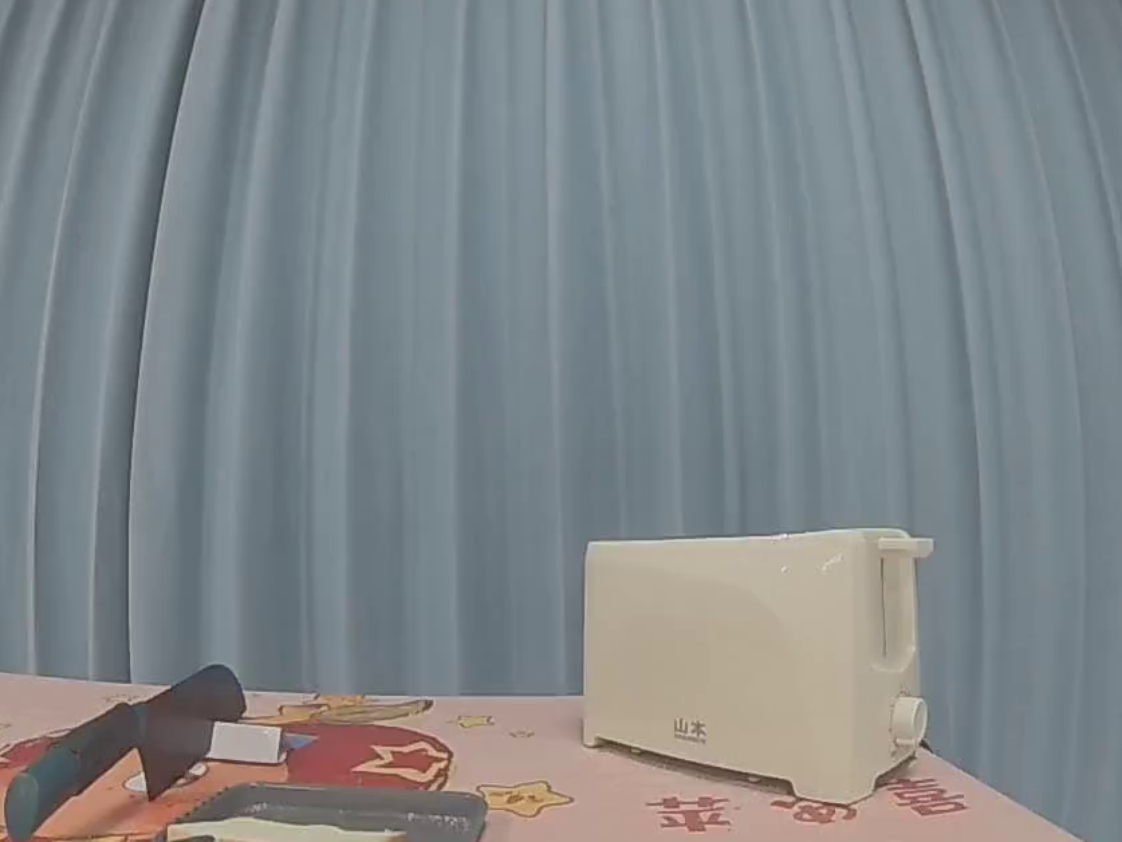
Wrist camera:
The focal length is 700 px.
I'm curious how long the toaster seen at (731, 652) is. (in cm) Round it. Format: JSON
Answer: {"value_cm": 23}
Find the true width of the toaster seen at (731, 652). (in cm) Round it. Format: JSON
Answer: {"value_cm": 15}
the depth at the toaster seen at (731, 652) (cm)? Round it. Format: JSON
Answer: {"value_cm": 42}
